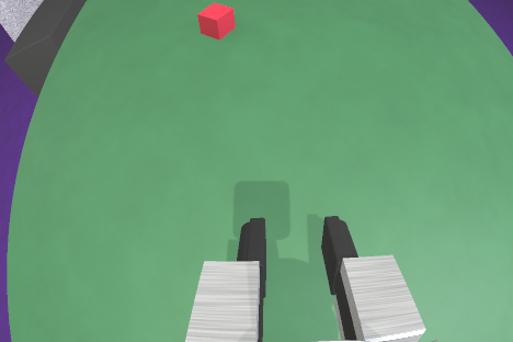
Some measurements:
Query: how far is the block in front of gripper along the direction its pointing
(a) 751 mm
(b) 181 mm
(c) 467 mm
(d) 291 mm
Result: b
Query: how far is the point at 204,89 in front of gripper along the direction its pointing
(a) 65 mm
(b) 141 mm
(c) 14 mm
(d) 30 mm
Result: b
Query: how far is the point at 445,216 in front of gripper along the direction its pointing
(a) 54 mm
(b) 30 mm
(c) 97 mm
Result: a
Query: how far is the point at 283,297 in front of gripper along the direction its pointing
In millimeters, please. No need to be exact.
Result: 7 mm
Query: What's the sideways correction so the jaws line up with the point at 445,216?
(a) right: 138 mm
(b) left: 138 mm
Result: a
